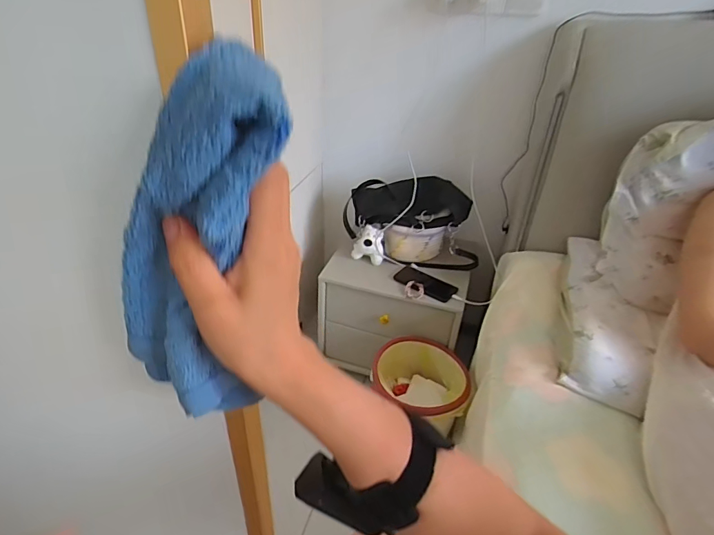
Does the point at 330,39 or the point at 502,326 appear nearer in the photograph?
the point at 502,326

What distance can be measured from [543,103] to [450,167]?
26.9 centimetres

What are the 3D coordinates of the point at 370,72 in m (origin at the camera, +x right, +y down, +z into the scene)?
(0.033, -0.520, 1.164)

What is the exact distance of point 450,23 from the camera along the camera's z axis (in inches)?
40.41

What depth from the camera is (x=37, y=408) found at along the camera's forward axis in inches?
23.36

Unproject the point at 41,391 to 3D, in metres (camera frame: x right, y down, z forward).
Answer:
(-0.463, 0.183, 0.595)

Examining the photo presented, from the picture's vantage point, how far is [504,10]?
108.0cm

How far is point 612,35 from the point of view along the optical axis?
0.951 meters

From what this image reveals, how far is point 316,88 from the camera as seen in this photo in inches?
50.62

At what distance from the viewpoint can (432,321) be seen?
3.983 ft

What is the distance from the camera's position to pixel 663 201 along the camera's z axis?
0.950 meters

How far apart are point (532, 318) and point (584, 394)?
206mm

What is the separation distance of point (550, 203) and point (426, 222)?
31.0 centimetres

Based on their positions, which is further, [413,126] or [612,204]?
[413,126]

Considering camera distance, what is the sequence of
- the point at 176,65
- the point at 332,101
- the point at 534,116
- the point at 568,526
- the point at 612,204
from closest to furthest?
the point at 176,65, the point at 568,526, the point at 612,204, the point at 534,116, the point at 332,101

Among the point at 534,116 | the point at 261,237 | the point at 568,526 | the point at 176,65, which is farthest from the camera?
the point at 534,116

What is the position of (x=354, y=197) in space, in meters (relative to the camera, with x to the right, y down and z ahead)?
(-0.010, -0.214, 1.334)

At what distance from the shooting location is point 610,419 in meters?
0.815

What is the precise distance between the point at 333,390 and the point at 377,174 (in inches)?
42.69

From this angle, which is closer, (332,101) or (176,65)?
(176,65)

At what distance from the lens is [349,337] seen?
1.321 m

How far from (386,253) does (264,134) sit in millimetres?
1169

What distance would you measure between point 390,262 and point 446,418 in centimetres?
45.6
